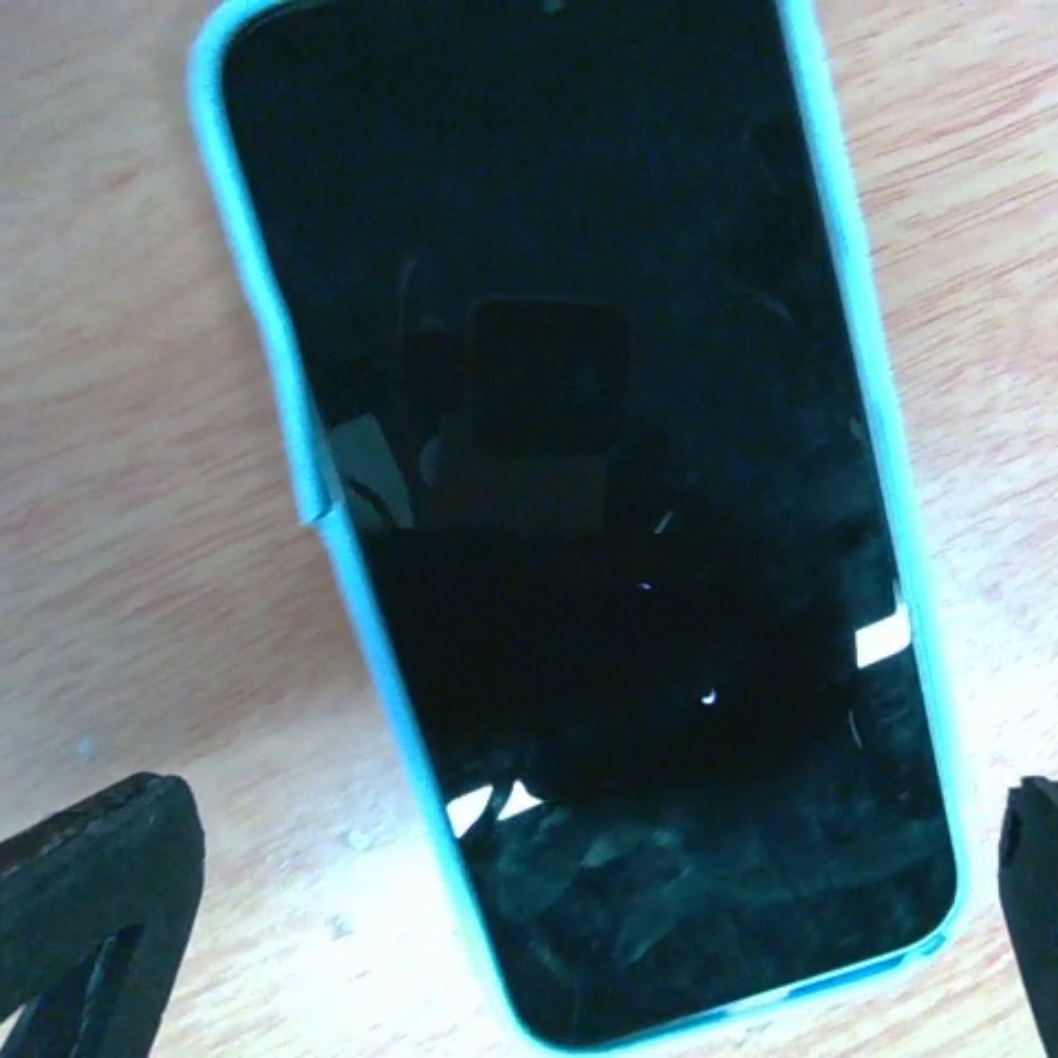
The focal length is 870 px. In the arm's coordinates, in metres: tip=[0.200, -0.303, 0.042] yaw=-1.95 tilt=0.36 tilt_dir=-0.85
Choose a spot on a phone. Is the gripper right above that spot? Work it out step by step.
Phone: at (549, 241)
Spot straight below the gripper: (573, 746)
Offset right in the picture ≈ -0.004 m
Offset up in the picture ≈ 0.066 m
Picture right, in the arm's axes = (cos(yaw), sin(yaw)) = (cos(-1.95), sin(-1.95)) = (-0.370, -0.929)
Picture up, in the arm's axes = (-sin(yaw), cos(yaw)) = (0.929, -0.370)
Move = offset right * picture right + offset up * picture up = -0.004 * (-0.370, -0.929) + 0.066 * (0.929, -0.370) = (0.063, -0.021) m
New position = tip + move = (0.200, -0.303) + (0.063, -0.021) = (0.263, -0.324) m
Distance to move = sqrt(0.063^2 + (-0.021)^2) = 0.066 m
Lined up (within 0.02 m)? 0.066 >= 0.02, so no
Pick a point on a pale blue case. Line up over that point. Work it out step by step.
Pale blue case: at (320, 494)
Spot straight below the gripper: (573, 746)
Offset right in the picture ≈ -0.032 m
Offset up in the picture ≈ 0.035 m
Picture right, in the arm's axes = (cos(yaw), sin(yaw)) = (cos(-1.95), sin(-1.95)) = (-0.370, -0.929)
Picture up, in the arm's axes = (-sin(yaw), cos(yaw)) = (0.929, -0.370)
Move = offset right * picture right + offset up * picture up = -0.032 * (-0.370, -0.929) + 0.035 * (0.929, -0.370) = (0.044, 0.017) m
New position = tip + move = (0.200, -0.303) + (0.044, 0.017) = (0.244, -0.286) m
Distance to move = sqrt(0.044^2 + 0.017^2) = 0.047 m
Lined up before moving (within 0.02 m)? 0.047 >= 0.02, so no
